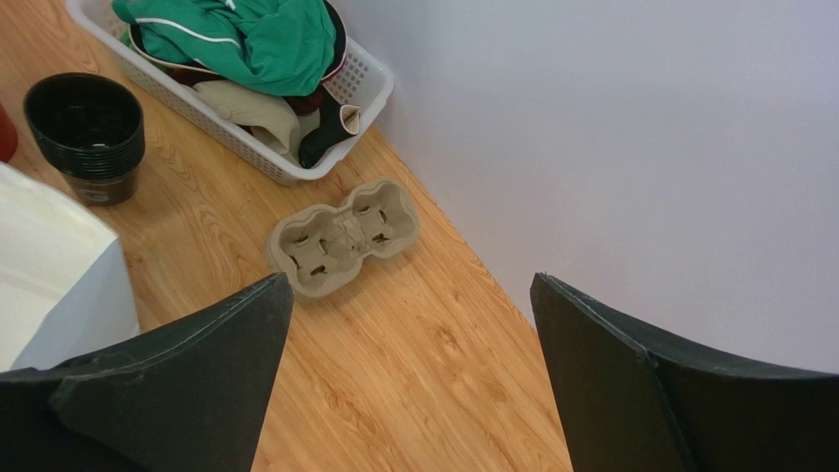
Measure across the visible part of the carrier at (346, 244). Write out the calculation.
Real size ≈ 9.4 cm
Endpoints: (327, 205), (360, 271)
Apparent size = sqrt((360 - 327)^2 + (271 - 205)^2) = 74 px
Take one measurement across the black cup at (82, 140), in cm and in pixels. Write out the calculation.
Real size ≈ 9.9 cm
Endpoints: (53, 166), (133, 95)
Apparent size = sqrt((133 - 53)^2 + (166 - 95)^2) = 107 px
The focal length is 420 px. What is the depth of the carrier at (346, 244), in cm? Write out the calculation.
Distance = focal length * real size / apparent size = 420 * 9.4 / 74 = 53.4 cm
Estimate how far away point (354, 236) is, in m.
0.547
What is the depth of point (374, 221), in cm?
61.7
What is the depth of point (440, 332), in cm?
64.9
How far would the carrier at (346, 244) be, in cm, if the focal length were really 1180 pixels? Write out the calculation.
Distance = focal length * real size / apparent size = 1180 * 9.4 / 74 = 149.9 cm
